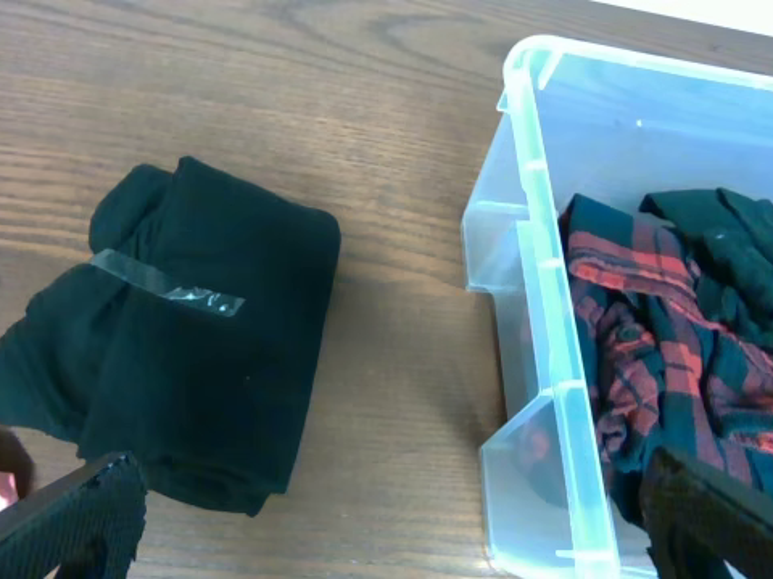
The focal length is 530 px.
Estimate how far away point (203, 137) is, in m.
0.369
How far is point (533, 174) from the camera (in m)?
0.231
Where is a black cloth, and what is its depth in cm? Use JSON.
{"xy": [165, 380], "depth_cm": 24.4}
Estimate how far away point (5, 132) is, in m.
0.340
